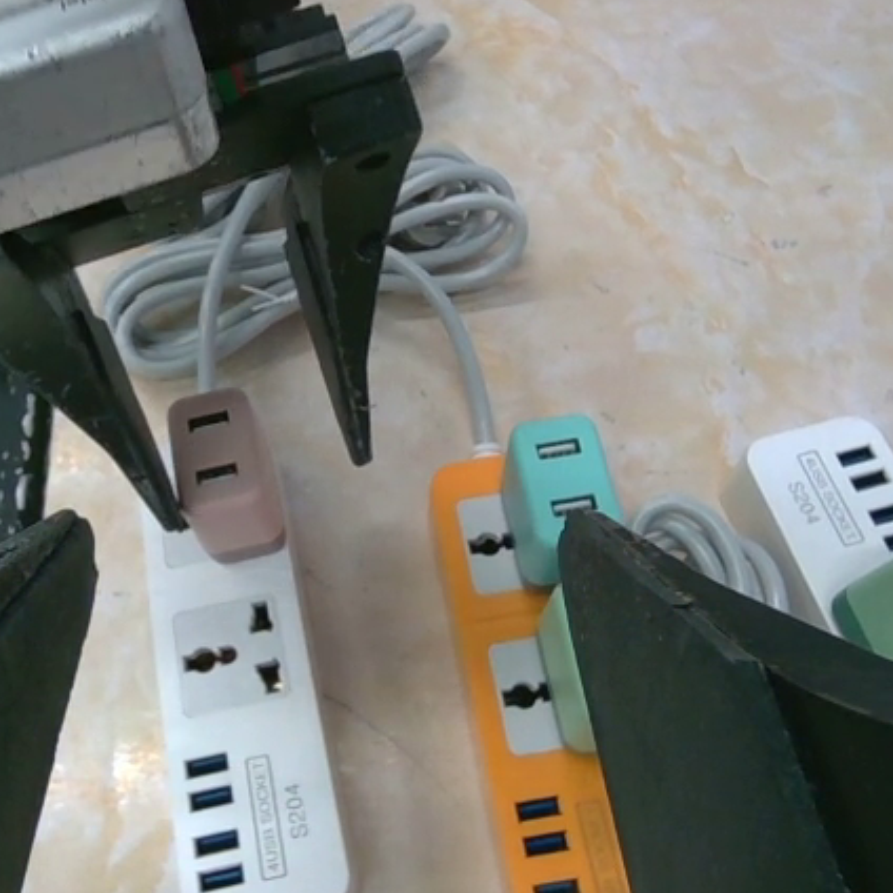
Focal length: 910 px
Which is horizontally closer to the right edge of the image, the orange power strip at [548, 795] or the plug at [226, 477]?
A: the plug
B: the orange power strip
B
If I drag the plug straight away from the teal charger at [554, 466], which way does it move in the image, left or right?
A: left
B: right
A
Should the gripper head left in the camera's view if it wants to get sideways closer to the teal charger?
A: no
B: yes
A
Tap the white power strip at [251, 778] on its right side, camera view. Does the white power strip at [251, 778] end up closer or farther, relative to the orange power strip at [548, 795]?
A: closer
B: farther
B
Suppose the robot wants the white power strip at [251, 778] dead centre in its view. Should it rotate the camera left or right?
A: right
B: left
B
